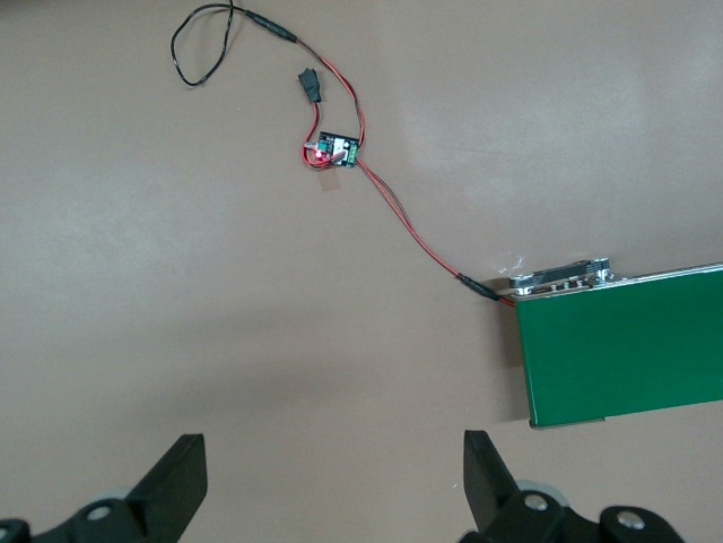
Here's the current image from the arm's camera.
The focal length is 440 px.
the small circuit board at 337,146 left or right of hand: left
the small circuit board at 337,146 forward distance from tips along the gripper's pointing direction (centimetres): 38
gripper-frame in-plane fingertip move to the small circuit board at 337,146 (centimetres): left: 2, up: 19
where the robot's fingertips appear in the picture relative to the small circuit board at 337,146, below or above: below
